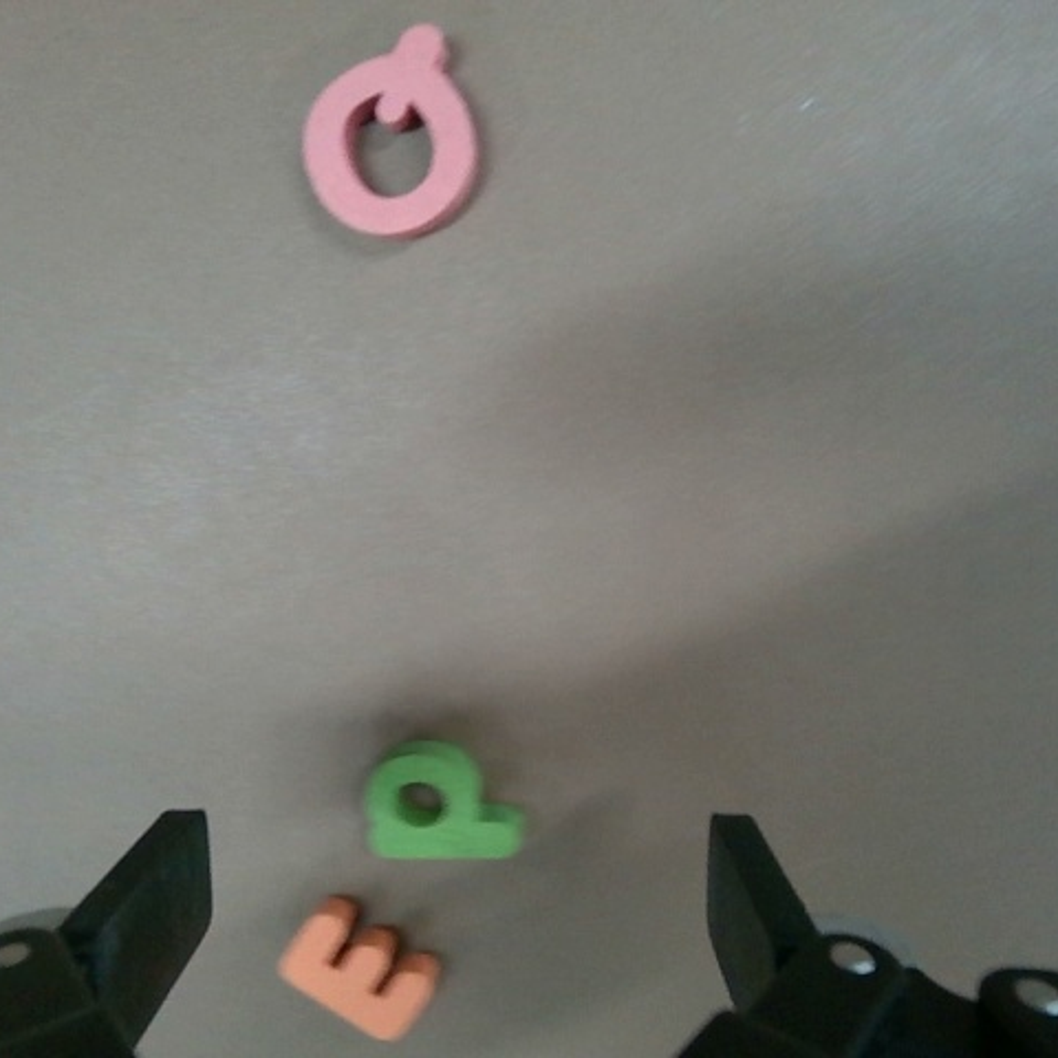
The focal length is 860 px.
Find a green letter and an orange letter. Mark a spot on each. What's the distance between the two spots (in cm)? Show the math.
Green letter: at (439, 807), depth ≈ 19.0 cm
Orange letter: at (362, 968), depth ≈ 19.1 cm
Gap in the image plane ≈ 4.1 cm
Depth gap = 19.1 - 19.0 = 0.1 cm
Distance = √(gap in the image plane² + depth gap²) = √(4.1² + 0.1²) = 4.1 cm
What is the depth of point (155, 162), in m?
0.174
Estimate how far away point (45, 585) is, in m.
0.191
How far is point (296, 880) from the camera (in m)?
0.198
